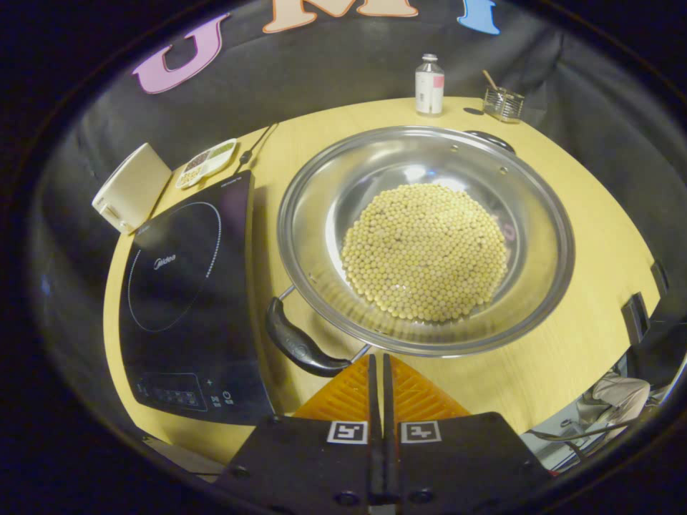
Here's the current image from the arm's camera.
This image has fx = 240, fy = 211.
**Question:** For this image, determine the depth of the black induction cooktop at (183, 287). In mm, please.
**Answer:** 213 mm

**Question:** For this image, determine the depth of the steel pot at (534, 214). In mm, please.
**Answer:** 176 mm

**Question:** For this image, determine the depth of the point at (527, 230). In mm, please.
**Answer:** 185 mm

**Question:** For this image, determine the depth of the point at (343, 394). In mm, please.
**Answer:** 95 mm

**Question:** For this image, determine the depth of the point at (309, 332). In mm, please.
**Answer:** 220 mm

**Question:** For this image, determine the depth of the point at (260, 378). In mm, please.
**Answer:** 153 mm

